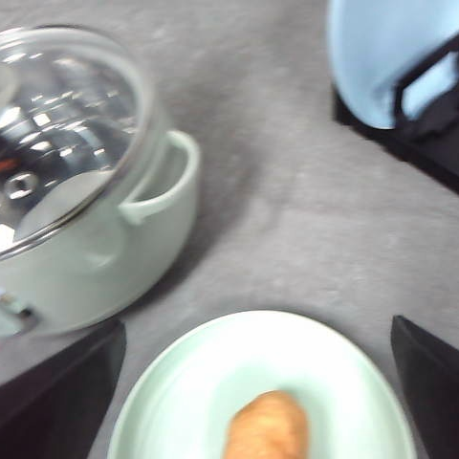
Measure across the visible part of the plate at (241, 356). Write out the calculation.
Physical size ≈ 17.9 cm
Edge pixels: (135, 384), (387, 384)
Size in the image = 387 - 135 = 252 px
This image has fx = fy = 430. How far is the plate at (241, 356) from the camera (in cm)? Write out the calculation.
Distance = focal length * physical size / size in the image = 430 * 17.9 / 252 = 30.5 cm
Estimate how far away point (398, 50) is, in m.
0.411
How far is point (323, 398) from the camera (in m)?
0.317
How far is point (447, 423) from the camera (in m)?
0.096
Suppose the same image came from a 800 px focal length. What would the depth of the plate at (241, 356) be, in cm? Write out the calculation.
Distance = focal length * physical size / size in the image = 800 * 17.9 / 252 = 56.8 cm
